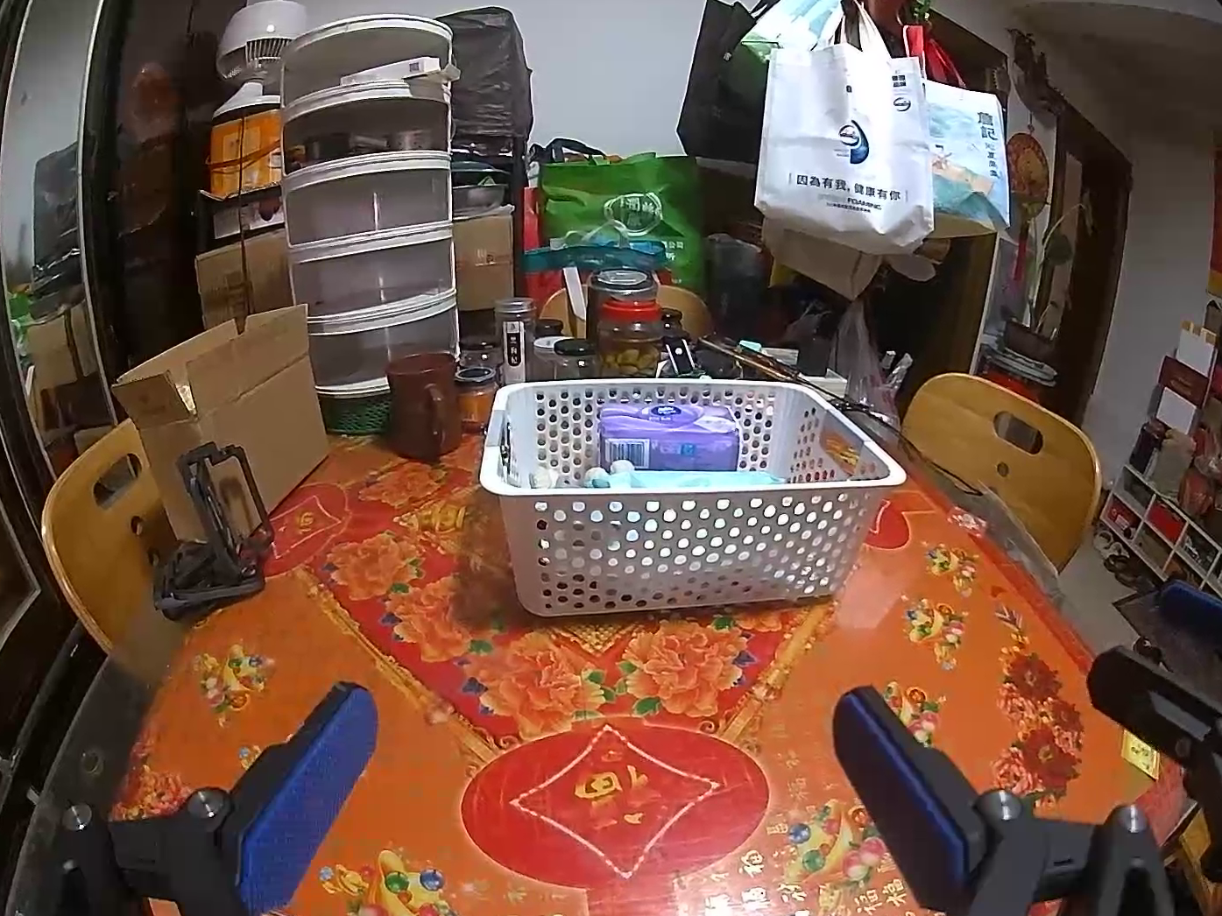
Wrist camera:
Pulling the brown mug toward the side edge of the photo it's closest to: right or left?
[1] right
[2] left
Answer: [2]
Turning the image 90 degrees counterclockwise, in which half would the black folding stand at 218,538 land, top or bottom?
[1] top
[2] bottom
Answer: [2]
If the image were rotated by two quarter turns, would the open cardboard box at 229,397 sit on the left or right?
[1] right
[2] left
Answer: [1]
